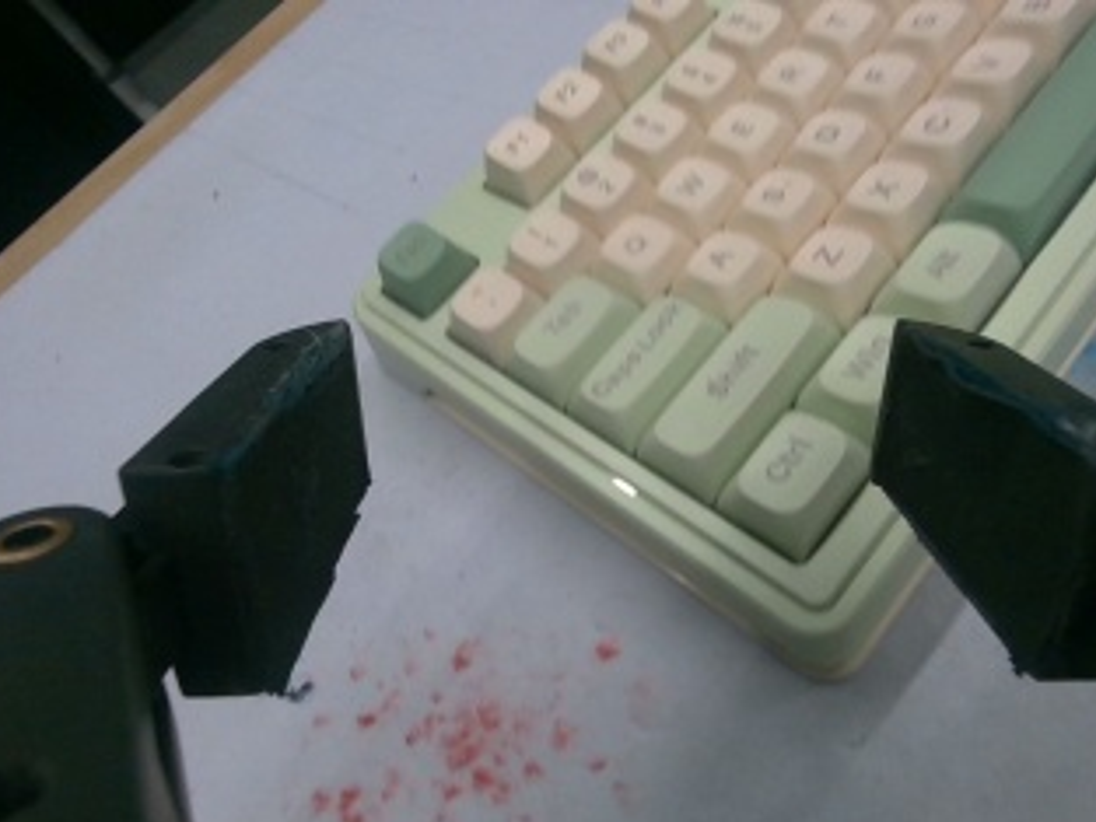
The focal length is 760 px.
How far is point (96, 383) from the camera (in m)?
0.270
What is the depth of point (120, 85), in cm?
136.8
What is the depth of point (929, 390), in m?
0.093
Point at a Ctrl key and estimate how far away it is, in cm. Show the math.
Location: (800, 480)
Edge pixels: (757, 534), (837, 428)
Size in the image = sqrt((837 - 757)^2 + (534 - 428)^2) = 133 px
Physical size: about 2.2 cm
Depth = focal length * physical size / size in the image = 760 * 2.2 / 133 = 12.6 cm
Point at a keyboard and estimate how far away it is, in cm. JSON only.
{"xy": [789, 173], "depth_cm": 15.7}
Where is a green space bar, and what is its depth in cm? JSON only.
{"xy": [1017, 197], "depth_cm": 13.6}
